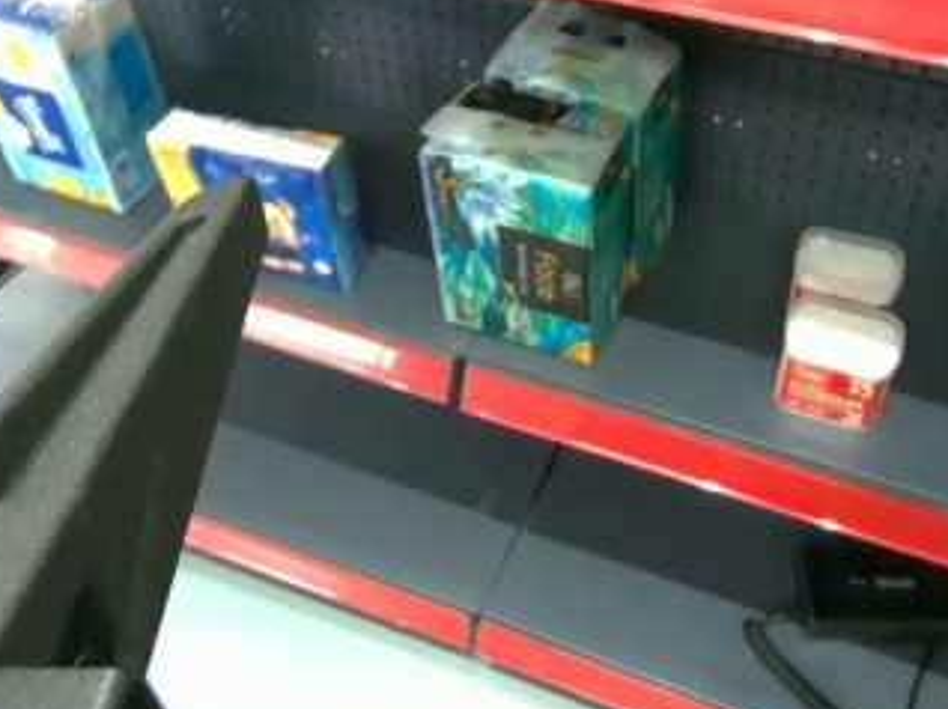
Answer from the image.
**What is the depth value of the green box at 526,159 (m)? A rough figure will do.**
It's roughly 0.67 m from the lens.

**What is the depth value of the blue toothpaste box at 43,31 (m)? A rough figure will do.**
It's roughly 0.76 m from the lens.

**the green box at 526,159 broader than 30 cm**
No

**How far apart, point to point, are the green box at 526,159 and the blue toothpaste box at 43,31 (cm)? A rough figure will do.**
Estimated: 41 cm.

